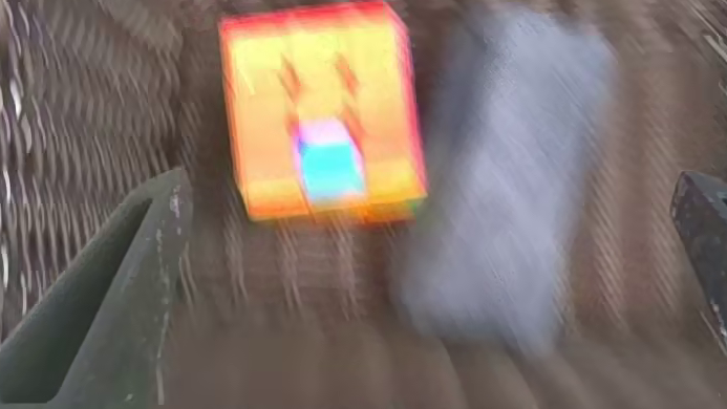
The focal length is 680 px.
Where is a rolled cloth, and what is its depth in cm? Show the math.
Position in the image: (510, 169)
Endpoints: (468, 337), (545, 13)
Apparent size = √((545 − 468)² + (337 − 13)²) = 333 px
Real size ≈ 12.1 cm
Depth = focal length × real size ÷ apparent size = 680 × 12.1 ÷ 333 = 24.7 cm
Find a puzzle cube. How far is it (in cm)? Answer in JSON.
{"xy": [320, 113], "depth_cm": 23.3}
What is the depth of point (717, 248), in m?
0.107
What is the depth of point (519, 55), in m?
0.244
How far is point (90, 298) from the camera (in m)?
0.090
